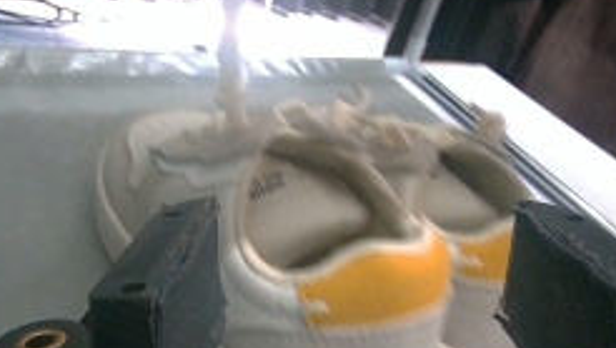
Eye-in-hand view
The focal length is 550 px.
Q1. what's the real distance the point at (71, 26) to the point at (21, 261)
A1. 166.3 cm

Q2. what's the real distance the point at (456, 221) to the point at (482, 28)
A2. 142.2 cm

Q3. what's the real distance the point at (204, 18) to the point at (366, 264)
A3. 195.9 cm

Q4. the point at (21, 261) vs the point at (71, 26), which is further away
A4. the point at (71, 26)

